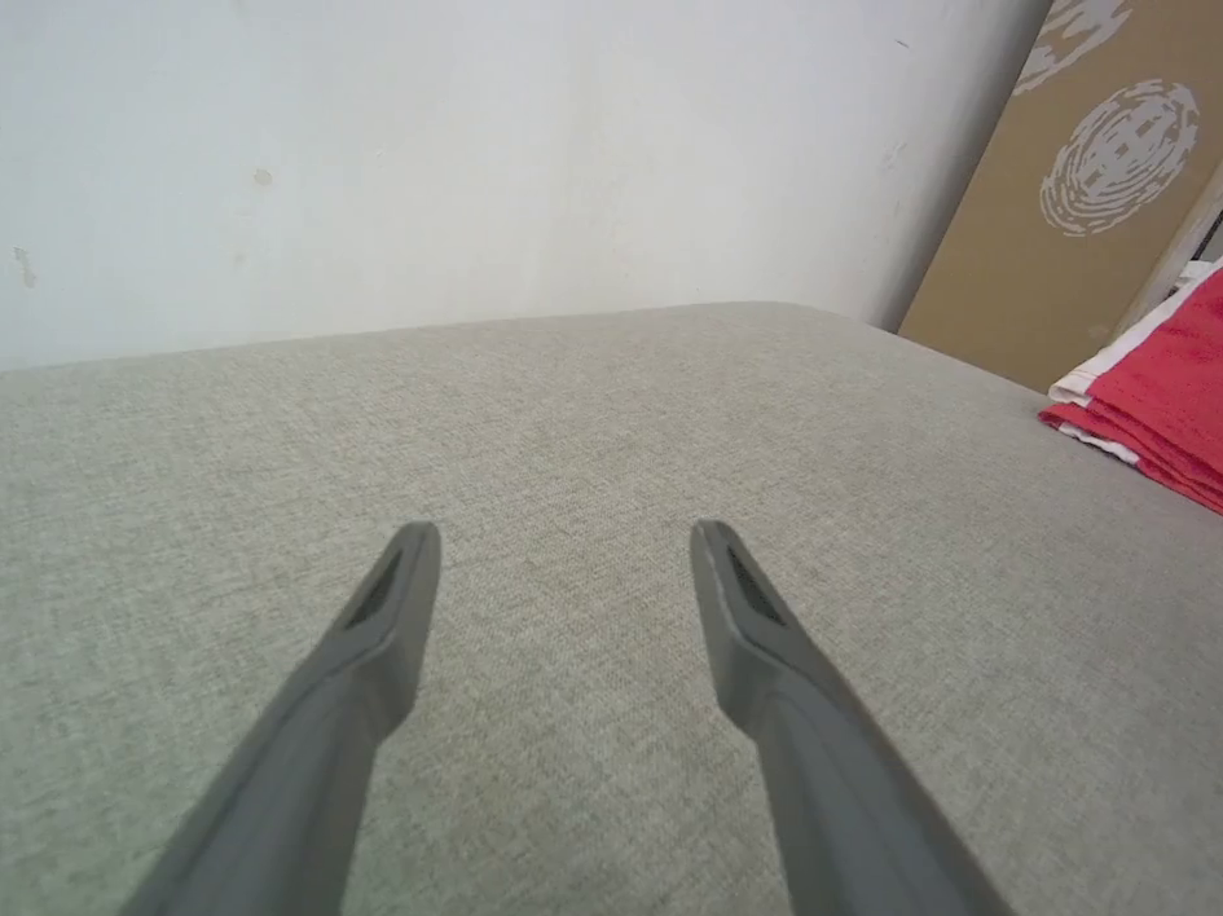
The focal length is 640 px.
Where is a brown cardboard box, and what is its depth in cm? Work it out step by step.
Pixel: (1145, 75)
Edges: (1007, 107), (1186, 214)
Size in pixels = √((1186 - 1007)² + (214 - 107)²) = 209 px
Real size ≈ 24.8 cm
Depth = focal length × real size / size in pixels = 640 × 24.8 / 209 = 75.9 cm
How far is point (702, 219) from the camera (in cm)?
63.4
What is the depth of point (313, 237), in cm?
41.1
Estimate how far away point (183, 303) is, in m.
0.382
